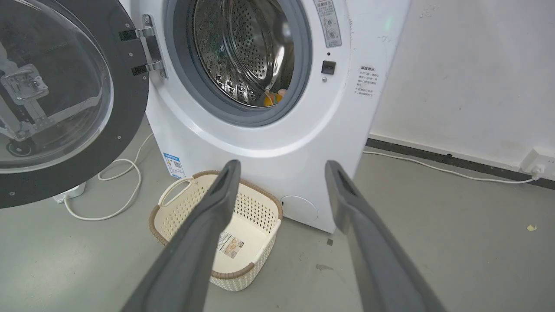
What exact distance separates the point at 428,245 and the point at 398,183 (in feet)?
0.840

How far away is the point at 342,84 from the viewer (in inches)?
14.92

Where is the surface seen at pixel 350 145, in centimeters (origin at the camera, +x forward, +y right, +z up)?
(42.5, 14.9, 1.9)

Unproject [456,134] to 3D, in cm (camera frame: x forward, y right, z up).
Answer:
(82.6, 72.0, 7.9)

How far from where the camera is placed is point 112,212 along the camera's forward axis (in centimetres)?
69.8

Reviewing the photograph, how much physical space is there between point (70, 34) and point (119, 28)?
4.82 inches

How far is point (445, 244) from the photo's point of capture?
2.046ft

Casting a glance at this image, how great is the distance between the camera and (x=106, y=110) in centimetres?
39.7

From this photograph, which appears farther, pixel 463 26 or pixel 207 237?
pixel 463 26

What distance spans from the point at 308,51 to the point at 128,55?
0.386 metres

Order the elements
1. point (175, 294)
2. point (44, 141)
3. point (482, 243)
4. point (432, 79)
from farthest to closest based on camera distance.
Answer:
point (432, 79) → point (482, 243) → point (44, 141) → point (175, 294)

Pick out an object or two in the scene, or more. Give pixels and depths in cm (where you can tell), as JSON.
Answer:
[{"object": "door", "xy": [130, 108], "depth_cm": 48.9}, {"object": "white cable", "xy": [138, 186]}]

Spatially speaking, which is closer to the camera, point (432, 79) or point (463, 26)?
point (463, 26)

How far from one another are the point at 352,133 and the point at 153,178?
2.528 ft

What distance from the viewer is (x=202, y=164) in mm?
673

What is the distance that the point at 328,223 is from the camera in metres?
0.599

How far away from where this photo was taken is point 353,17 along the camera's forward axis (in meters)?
0.306

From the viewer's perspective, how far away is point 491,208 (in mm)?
723
